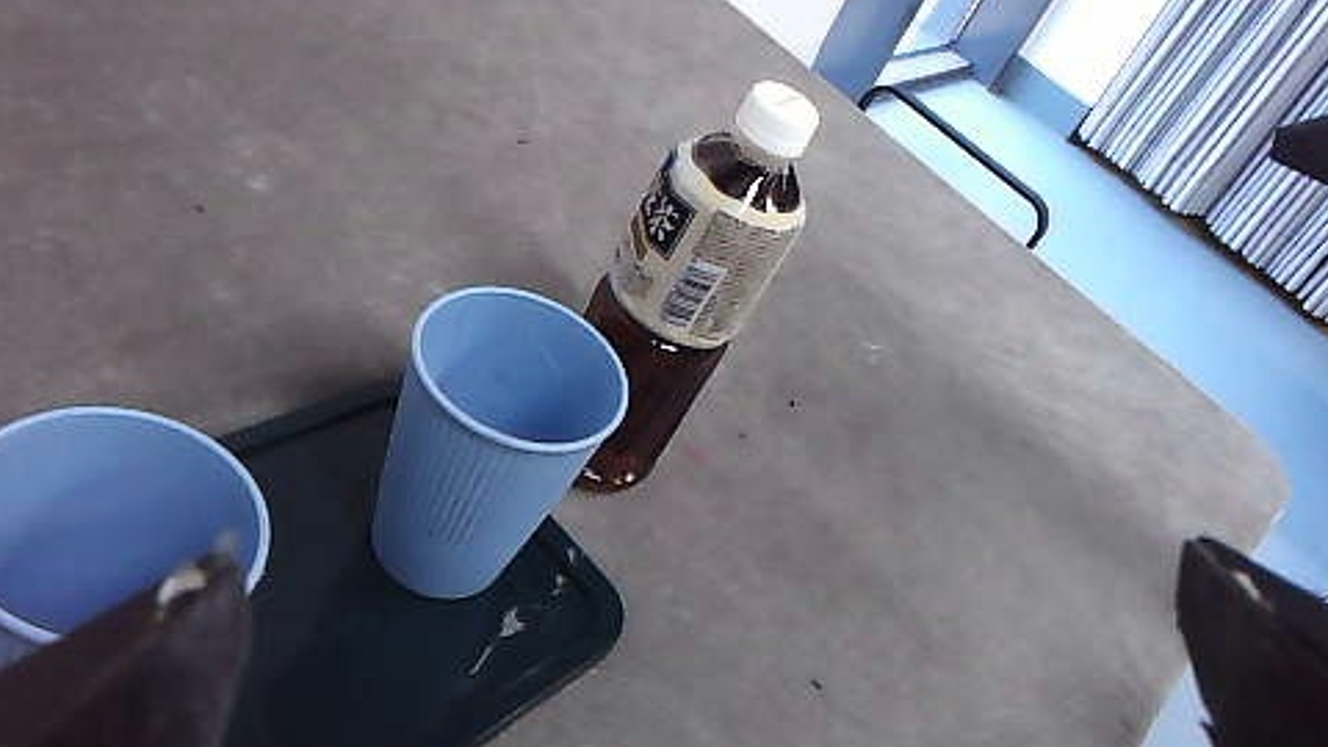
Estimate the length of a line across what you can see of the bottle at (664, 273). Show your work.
True span ≈ 6.3 cm
Edge pixels: (620, 247), (743, 321)
Span in the image = √((743 - 620)² + (321 - 247)²) = 144 px
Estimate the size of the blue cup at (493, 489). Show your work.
True span ≈ 12.3 cm
Edge pixels: (471, 594), (535, 296)
Span in the image = √((535 - 471)² + (594 - 296)²) = 305 px
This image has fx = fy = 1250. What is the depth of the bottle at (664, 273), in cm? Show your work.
Depth = focal length × true span / span in the image = 1250 × 6.3 / 144 = 54.7 cm
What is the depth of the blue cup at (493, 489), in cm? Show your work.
Depth = focal length × true span / span in the image = 1250 × 12.3 / 305 = 50.4 cm
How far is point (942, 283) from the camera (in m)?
0.919
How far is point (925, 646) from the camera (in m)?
0.623
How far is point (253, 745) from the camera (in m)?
0.432
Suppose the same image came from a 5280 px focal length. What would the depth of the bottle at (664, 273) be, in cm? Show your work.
Depth = focal length × true span / span in the image = 5280 × 6.3 / 144 = 231.0 cm
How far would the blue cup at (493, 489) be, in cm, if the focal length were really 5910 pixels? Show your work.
Depth = focal length × true span / span in the image = 5910 × 12.3 / 305 = 238.3 cm
